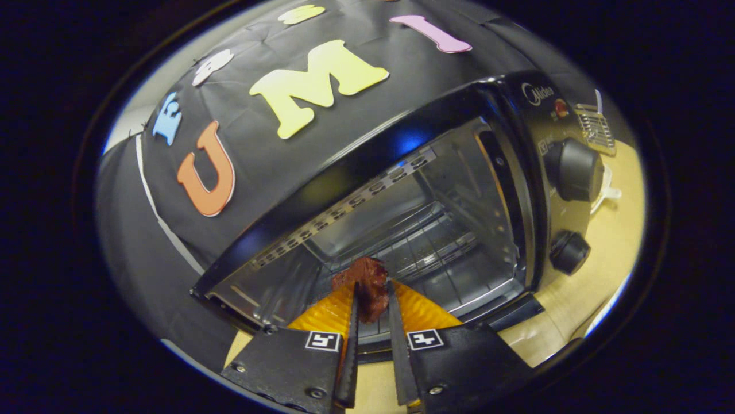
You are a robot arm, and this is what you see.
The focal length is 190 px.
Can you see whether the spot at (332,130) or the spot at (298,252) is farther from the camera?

the spot at (332,130)

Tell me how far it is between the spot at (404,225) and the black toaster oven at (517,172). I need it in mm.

224 mm

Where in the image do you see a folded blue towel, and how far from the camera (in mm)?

not in this picture

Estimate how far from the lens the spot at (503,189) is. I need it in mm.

84 mm

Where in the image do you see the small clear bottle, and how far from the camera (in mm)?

no small clear bottle in view

